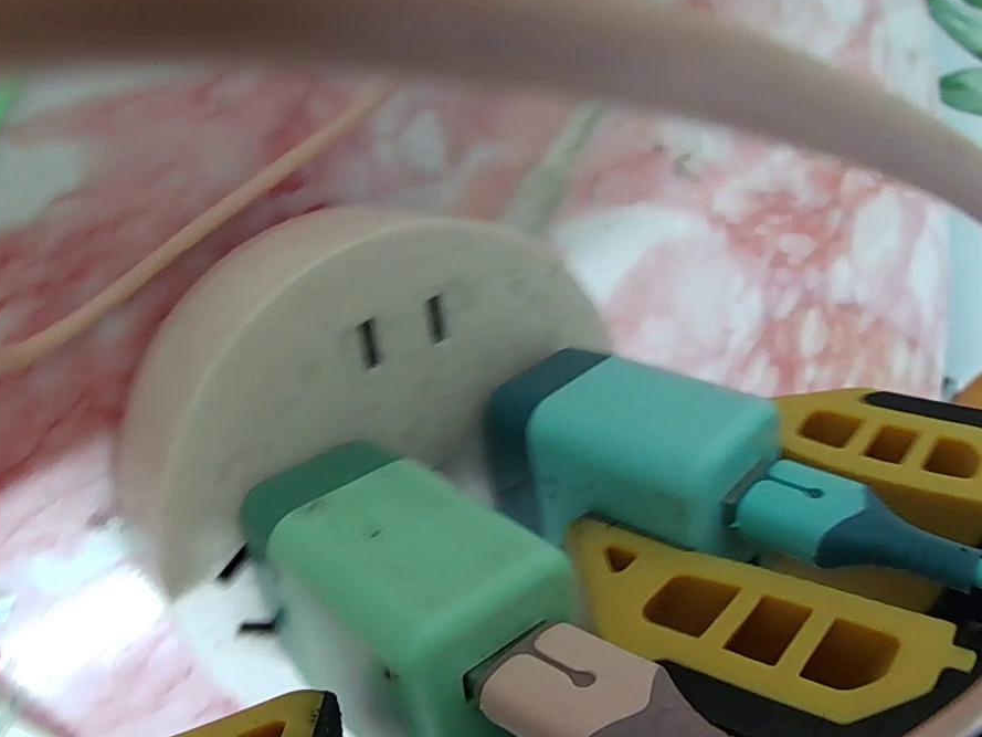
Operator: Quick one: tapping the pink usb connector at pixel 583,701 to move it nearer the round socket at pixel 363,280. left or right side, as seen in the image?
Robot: right
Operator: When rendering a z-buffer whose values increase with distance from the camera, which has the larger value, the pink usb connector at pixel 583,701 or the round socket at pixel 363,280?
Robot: the round socket
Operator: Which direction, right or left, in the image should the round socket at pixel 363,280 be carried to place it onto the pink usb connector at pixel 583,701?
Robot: right
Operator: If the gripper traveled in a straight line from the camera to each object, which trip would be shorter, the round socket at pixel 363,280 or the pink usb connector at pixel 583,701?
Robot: the pink usb connector
